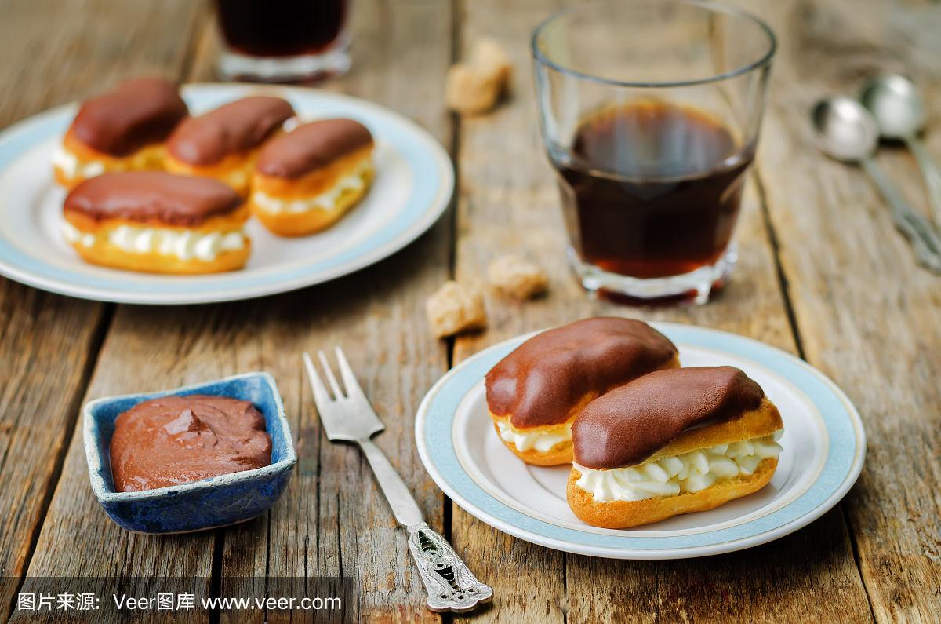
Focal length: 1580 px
Input: need width of the chocolate glazed eclair @ (672, 446)
(in mm)
Output: 46 mm
Input: From end to end, how long is the blue ceramic square bowl @ (197, 493)? (in mm)
Output: 68 mm
Input: Which is bigger, the chocolate glazed eclair @ (672, 446) or the round plate @ (671, 538)?
Output: The round plate
Input: Quick check: how far is the chocolate glazed eclair @ (672, 446) from the blue ceramic square bowl @ (197, 493)? (in mm)
Output: 155 mm
Input: What is the distance between the camera and the silver fork @ (404, 507)? (in mm)
Output: 542 mm
